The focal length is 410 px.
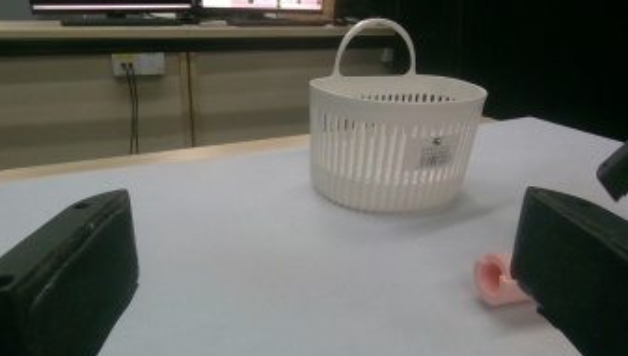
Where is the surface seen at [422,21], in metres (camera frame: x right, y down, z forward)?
(0.412, -0.604, 1.590)

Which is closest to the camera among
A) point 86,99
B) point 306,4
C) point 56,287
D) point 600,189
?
point 56,287

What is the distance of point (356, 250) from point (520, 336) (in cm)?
11.4

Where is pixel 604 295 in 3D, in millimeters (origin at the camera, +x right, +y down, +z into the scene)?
(50, 20, 73)

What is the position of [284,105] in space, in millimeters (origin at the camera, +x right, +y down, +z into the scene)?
(-127, -301, 1672)

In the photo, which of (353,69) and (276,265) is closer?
(276,265)

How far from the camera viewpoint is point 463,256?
0.307 m

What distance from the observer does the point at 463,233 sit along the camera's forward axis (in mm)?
337

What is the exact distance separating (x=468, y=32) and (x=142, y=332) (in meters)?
1.427

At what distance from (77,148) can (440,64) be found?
134.0 cm

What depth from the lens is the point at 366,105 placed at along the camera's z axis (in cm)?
31.5

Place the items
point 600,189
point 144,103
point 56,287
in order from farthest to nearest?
1. point 144,103
2. point 600,189
3. point 56,287

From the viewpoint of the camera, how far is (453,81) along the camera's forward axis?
41.7 cm

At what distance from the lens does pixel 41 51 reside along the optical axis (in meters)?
1.177

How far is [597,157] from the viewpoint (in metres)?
0.523

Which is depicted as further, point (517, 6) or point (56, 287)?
point (517, 6)

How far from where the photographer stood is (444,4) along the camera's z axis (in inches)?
57.58

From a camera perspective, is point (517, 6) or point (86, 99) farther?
point (86, 99)

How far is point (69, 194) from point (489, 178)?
1.380 ft

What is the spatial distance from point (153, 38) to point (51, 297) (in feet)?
4.685

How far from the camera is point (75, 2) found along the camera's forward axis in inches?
58.43

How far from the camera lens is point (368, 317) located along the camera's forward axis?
0.787 ft

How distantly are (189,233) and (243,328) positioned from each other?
0.363ft
